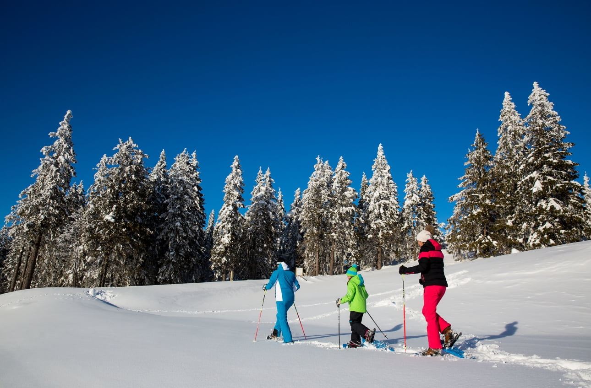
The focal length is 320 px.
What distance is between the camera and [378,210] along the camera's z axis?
37.7 metres

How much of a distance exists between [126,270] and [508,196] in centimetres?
3317

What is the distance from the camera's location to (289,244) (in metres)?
50.6

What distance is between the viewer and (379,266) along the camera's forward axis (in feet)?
122

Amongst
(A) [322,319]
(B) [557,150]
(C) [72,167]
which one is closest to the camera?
(A) [322,319]

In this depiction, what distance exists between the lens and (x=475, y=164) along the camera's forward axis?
2973cm

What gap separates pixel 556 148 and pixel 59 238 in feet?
150

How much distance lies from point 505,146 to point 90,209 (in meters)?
37.6

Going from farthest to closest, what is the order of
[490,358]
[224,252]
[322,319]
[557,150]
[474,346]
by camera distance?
[224,252] > [557,150] > [322,319] > [474,346] > [490,358]

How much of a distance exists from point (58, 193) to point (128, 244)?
7807mm

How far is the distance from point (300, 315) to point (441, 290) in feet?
31.0

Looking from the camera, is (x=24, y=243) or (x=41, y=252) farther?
(x=41, y=252)

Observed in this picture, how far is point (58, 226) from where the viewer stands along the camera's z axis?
90.3ft

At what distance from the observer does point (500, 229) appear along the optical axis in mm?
26688

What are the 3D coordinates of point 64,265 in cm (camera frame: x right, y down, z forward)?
(-2599, 806, 3562)

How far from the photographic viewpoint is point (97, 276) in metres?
26.7

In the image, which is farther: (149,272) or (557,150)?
(149,272)

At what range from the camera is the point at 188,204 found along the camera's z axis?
1224 inches

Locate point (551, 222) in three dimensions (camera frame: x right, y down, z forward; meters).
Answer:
(18.24, 2.04, 22.55)

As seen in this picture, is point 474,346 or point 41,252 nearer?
point 474,346

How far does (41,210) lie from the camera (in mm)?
26219

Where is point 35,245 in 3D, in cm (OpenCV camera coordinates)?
(-2148, 423, 2622)

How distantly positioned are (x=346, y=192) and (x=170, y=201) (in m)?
19.9
